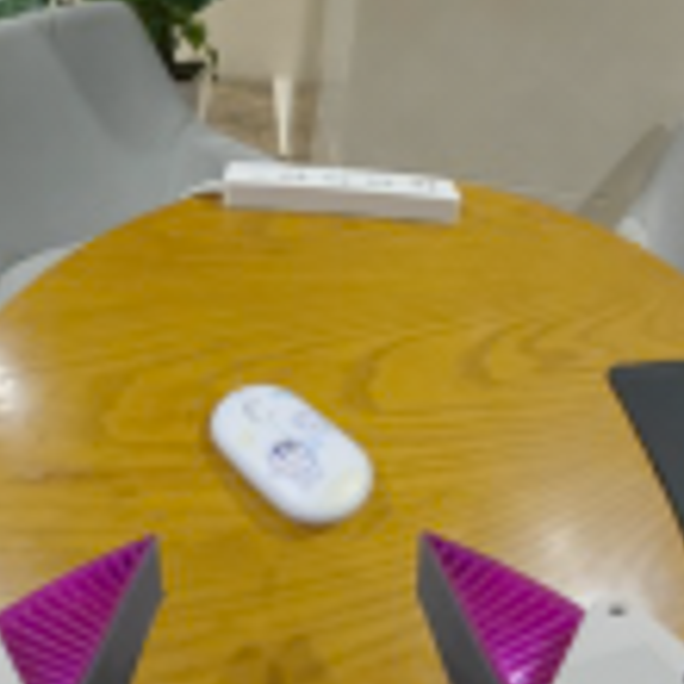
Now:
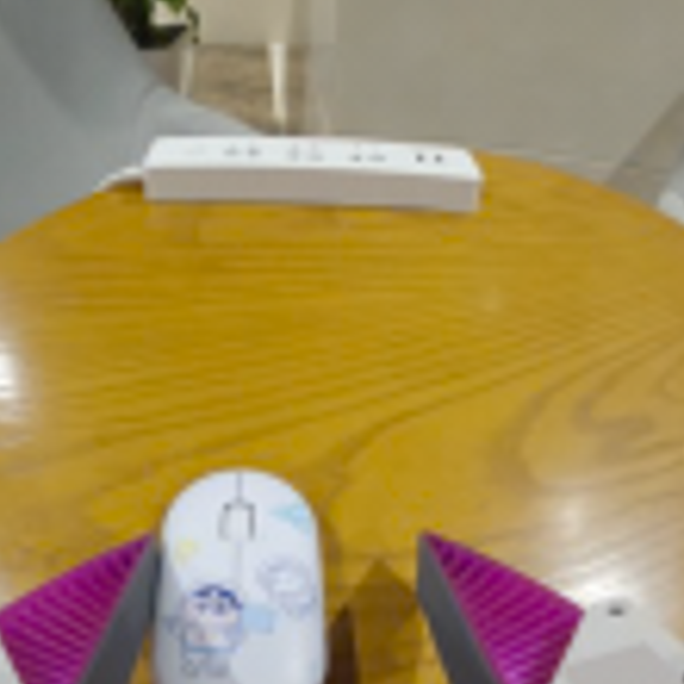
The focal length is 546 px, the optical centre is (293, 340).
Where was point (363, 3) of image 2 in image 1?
[372, 57]
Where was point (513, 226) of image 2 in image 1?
[482, 234]
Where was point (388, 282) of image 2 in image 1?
[395, 266]
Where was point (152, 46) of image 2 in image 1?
[180, 81]
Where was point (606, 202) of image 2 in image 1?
[557, 219]
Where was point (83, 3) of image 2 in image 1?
[131, 41]
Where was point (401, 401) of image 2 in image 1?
[405, 333]
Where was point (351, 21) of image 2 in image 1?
[361, 72]
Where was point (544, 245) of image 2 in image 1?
[504, 247]
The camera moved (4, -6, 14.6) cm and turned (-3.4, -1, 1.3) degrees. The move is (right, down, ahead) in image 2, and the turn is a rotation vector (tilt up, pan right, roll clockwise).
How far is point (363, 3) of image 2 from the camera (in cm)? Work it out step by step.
Match in image 1: (372, 57)
Lens distortion: too large to triangulate
Depth ~ 66.3 cm
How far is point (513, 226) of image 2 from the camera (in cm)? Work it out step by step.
Match in image 1: (482, 234)
Lens distortion: too large to triangulate
Depth ~ 36.0 cm
